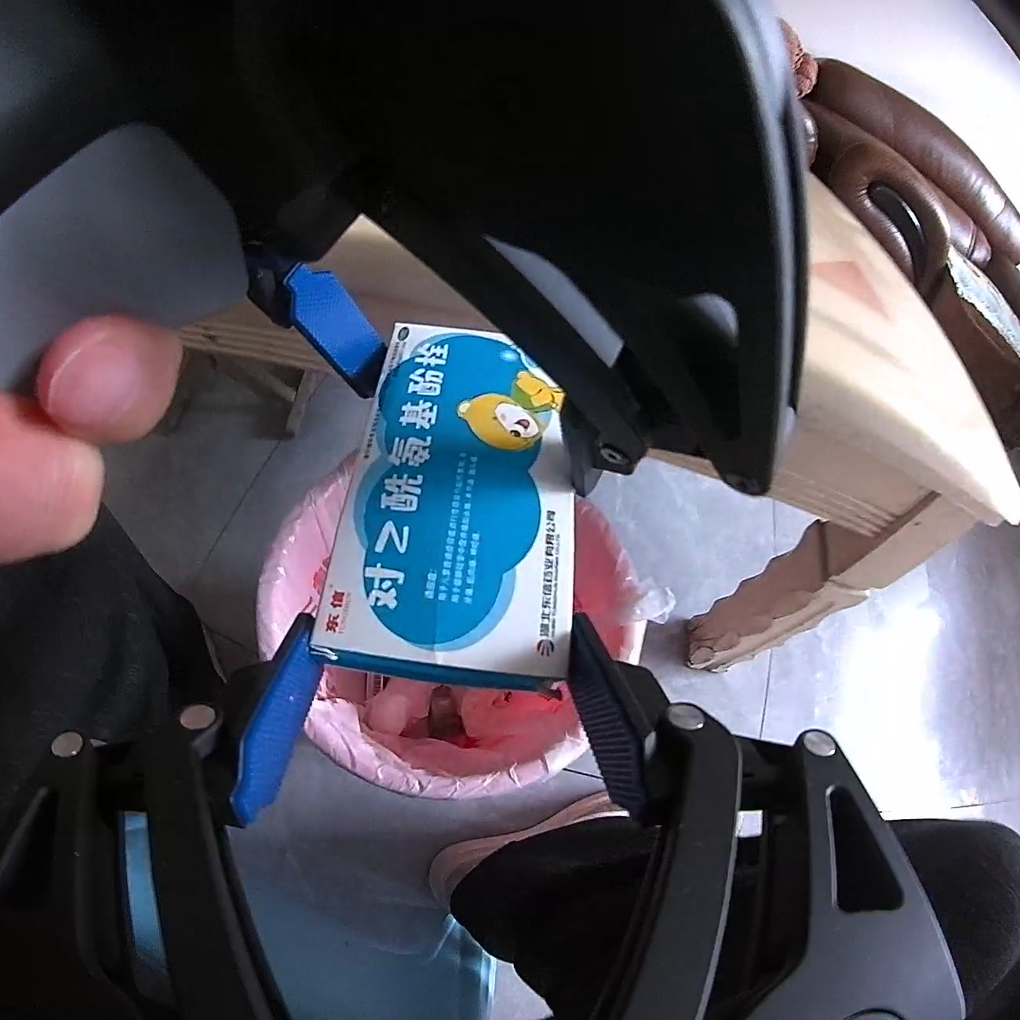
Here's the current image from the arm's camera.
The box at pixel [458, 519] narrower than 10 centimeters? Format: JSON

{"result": true}

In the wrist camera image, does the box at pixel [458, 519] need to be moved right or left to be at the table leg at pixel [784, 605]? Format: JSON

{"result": "right"}

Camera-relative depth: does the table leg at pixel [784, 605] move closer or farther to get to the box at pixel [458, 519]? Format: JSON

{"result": "closer"}

